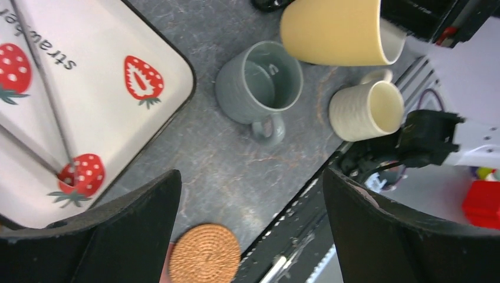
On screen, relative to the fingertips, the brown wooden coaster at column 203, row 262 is lower.
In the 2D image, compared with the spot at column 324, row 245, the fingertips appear higher.
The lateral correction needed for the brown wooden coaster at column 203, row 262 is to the left.
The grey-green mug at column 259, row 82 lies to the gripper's right.
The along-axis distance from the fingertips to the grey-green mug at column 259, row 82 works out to 10 inches.
